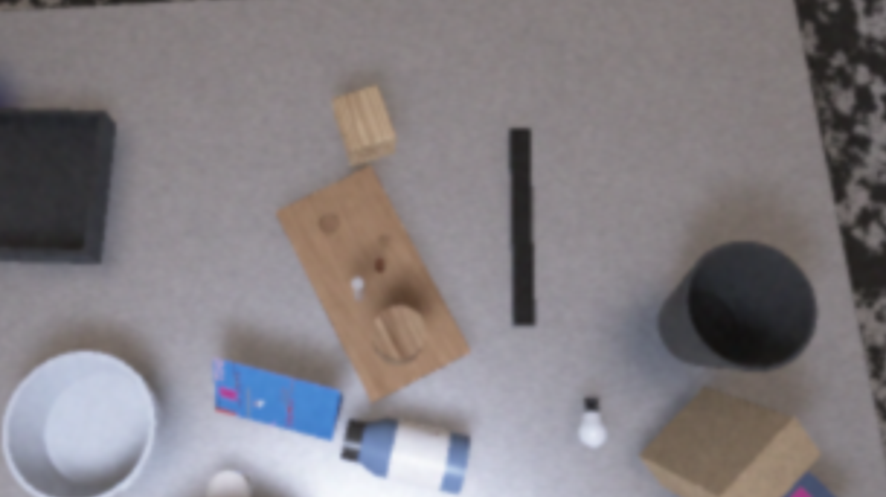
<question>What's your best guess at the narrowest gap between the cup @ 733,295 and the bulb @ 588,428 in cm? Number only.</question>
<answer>6.5</answer>
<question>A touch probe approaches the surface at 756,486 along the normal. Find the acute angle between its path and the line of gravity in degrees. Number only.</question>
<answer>24</answer>
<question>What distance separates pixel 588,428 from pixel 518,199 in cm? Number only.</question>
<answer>18.3</answer>
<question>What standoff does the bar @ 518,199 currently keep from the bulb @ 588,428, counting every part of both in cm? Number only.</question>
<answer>6.3</answer>
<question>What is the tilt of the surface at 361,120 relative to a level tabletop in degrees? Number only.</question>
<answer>1</answer>
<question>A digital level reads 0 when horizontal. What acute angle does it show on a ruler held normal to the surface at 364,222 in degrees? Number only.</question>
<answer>89</answer>
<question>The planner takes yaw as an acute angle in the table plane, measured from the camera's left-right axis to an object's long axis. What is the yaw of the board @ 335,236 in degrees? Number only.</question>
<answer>62</answer>
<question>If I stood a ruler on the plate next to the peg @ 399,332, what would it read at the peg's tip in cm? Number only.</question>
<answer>4.5</answer>
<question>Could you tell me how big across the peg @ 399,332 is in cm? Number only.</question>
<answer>3.7</answer>
